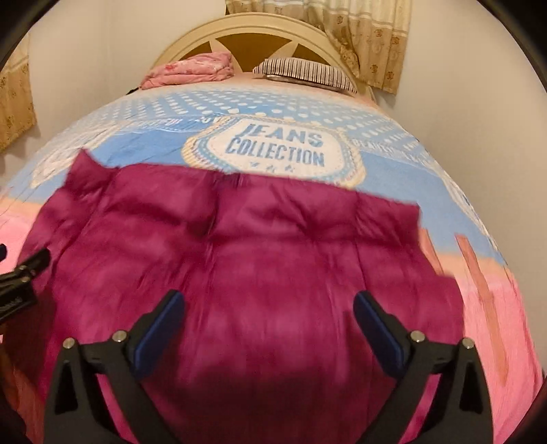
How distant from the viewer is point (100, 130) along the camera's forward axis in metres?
0.427

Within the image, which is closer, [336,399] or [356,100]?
[336,399]

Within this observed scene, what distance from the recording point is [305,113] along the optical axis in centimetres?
53.1

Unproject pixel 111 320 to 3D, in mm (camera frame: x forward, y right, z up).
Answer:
(92, -93, -53)

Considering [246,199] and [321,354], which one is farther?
[246,199]

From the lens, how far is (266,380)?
0.087m

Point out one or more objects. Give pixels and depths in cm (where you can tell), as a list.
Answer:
- striped pillow (307, 73): 96.9 cm
- magenta puffer jacket (259, 273): 14.1 cm
- headboard (246, 30)
- folded pink quilt (191, 68): 89.2 cm

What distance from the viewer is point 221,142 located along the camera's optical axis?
346 millimetres

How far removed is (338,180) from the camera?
30.5cm

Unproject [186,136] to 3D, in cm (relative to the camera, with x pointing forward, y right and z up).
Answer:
(36.2, -15.9, 19.0)

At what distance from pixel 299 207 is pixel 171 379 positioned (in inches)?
5.92

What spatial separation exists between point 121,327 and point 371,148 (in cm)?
53.1

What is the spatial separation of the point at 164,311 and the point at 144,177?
14.6 cm

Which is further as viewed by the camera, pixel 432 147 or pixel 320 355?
pixel 432 147

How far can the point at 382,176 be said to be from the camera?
1.087 feet

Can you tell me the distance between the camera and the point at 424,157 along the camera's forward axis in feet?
1.569

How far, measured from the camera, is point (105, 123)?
18.49 inches

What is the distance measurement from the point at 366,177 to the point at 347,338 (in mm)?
295
